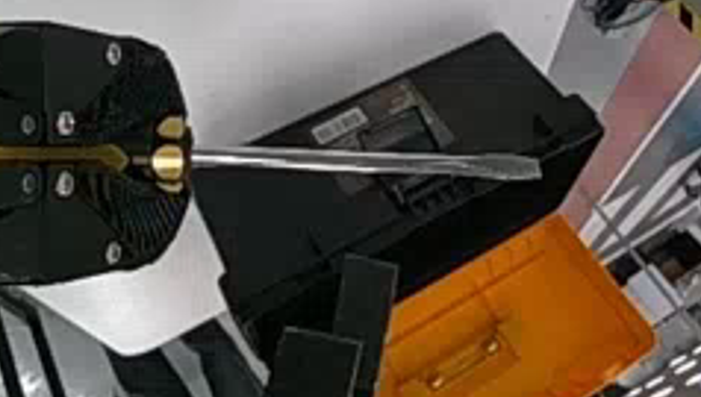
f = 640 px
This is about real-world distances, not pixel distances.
Input: Measure the spot at (484,377) to the spot at (349,22), straight line.
Output: I get 38.6 centimetres.
Input: Would the spot at (95,283) be farther from the viewpoint than the spot at (696,280)? True or false?
Output: False.
Input: please estimate depth for the spot at (393,133)
Output: Looks like 53.4 centimetres.
Input: What depth would a depth sensor at the camera report for the spot at (484,377)?
Output: 65.7 centimetres from the camera.
Input: Along the viewing direction, how far away is the spot at (136,339)?
Output: I'd estimate 77.3 centimetres.
